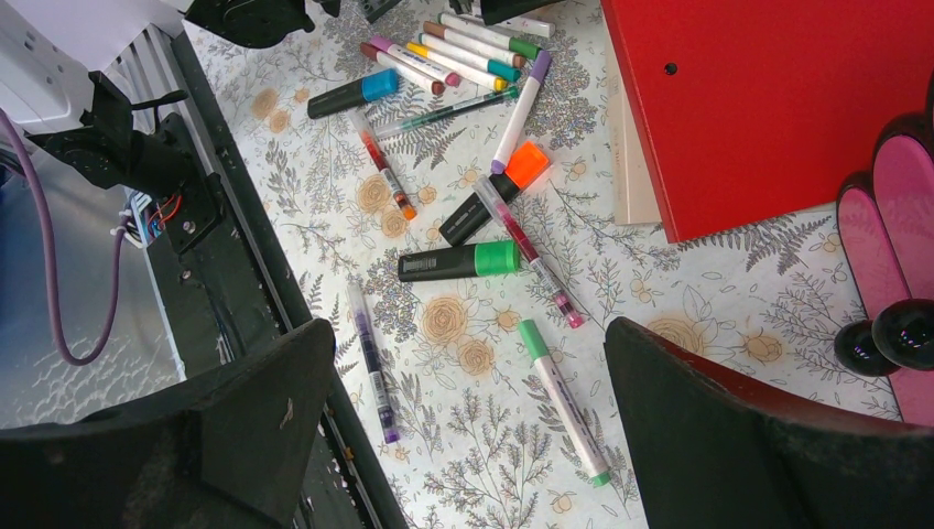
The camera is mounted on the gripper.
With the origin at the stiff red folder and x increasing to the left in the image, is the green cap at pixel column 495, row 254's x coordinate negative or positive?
positive

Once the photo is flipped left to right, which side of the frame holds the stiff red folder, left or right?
left

